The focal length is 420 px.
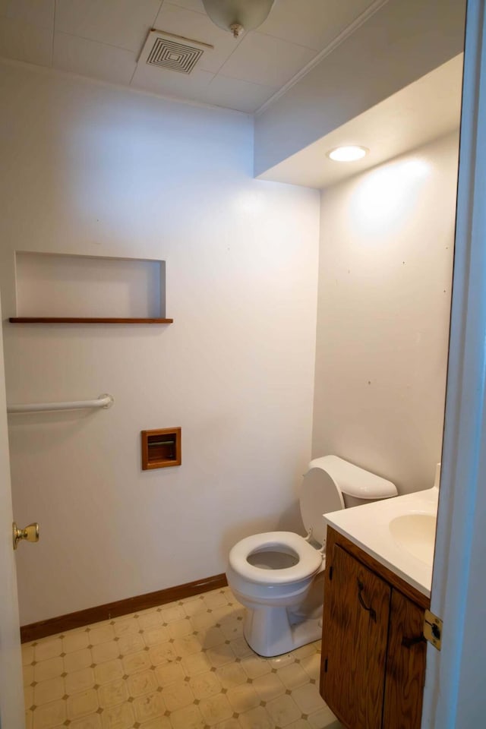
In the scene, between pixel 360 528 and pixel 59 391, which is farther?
pixel 59 391

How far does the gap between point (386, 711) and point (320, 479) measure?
0.89 meters

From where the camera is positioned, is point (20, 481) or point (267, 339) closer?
point (20, 481)

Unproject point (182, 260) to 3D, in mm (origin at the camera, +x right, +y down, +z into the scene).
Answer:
(-293, -503, 2037)

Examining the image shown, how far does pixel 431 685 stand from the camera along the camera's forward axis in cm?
69

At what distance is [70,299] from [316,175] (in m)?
1.33

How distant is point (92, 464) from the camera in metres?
1.96

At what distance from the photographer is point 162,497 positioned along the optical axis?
7.00 ft

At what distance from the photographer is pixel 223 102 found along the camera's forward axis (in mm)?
1982

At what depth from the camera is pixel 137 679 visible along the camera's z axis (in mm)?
1730

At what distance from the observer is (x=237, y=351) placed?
222cm

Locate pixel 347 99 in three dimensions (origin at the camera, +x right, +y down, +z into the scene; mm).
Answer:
(373, -946, 1502)

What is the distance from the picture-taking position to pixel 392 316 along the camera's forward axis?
188cm

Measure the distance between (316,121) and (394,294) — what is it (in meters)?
0.78

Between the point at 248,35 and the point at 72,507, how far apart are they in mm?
2046

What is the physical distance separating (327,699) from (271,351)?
1.51 meters

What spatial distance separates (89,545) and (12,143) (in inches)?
70.1

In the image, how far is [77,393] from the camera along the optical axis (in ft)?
6.23

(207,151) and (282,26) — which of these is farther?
(207,151)

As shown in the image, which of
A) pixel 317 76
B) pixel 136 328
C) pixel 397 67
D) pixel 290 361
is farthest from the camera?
pixel 290 361

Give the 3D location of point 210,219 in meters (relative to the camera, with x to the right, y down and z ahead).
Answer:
(-0.16, -0.72, 2.08)

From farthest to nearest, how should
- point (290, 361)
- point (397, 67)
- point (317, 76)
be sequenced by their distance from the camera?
point (290, 361) → point (317, 76) → point (397, 67)

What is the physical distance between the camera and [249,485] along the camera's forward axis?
7.70 ft
